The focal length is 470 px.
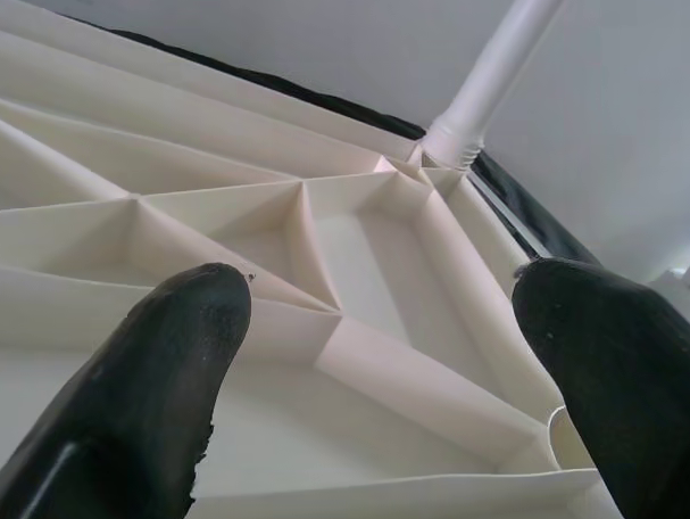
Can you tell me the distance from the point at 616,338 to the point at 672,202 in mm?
938

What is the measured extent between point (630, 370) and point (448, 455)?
12.0 cm

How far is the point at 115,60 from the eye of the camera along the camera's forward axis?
265mm

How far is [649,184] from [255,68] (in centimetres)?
71.5

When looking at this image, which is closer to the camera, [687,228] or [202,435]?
[202,435]

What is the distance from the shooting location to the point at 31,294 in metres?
0.13

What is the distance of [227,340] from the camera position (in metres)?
0.09

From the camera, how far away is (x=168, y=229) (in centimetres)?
17.3

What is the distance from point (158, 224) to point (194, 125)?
110 millimetres

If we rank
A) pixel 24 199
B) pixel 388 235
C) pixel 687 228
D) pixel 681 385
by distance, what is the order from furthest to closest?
1. pixel 687 228
2. pixel 388 235
3. pixel 24 199
4. pixel 681 385

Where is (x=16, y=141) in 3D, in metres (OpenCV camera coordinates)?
(-0.125, -0.045, 0.174)

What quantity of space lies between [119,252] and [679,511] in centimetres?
17.8

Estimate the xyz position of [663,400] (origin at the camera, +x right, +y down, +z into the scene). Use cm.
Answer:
(4.3, 1.9, 6.1)

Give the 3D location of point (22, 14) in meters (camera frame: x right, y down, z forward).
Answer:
(-0.173, -0.131, 0.246)

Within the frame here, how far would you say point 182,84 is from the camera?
11.07 inches

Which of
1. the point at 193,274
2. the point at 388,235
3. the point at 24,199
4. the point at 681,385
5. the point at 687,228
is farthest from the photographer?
the point at 687,228

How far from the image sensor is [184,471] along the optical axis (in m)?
0.07

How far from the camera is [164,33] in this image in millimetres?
391

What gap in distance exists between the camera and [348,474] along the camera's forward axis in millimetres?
147

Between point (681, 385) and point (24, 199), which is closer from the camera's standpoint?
point (681, 385)

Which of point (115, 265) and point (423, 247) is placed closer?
point (115, 265)

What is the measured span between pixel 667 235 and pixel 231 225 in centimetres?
93.2

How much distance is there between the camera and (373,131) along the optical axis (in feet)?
1.18
